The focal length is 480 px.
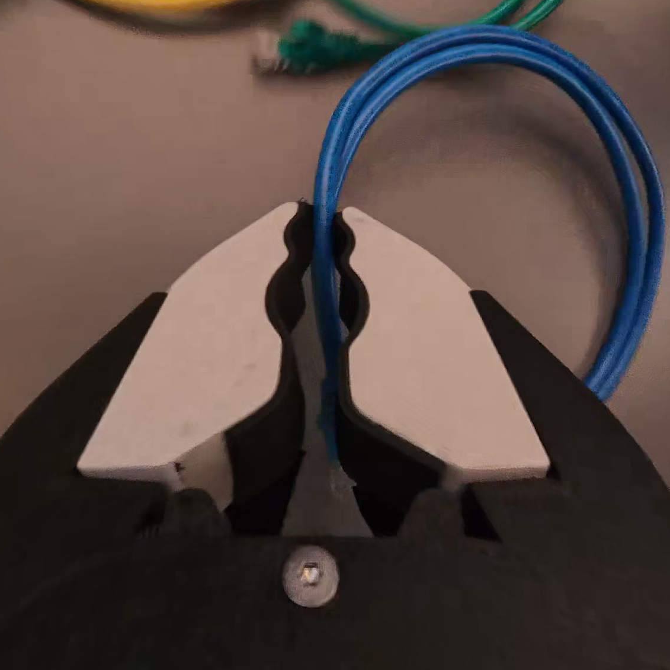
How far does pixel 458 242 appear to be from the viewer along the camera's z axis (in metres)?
0.187

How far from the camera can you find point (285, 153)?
0.165 m

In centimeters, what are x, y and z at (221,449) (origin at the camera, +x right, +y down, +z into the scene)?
(-1.6, 1.5, 7.1)

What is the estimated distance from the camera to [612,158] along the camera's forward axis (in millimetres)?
183

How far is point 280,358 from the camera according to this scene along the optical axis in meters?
0.082

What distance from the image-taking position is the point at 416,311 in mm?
91

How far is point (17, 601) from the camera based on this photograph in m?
0.054

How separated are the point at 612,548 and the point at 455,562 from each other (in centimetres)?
2.0

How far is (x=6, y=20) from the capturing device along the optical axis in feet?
0.444

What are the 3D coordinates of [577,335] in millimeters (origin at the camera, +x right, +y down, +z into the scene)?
(102, -3, 207)

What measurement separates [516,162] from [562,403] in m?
0.144

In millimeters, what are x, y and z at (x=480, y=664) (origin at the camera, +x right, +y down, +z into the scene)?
(13, 29, 51)

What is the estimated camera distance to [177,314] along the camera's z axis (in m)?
0.090

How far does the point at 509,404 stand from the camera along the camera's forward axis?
7.6cm
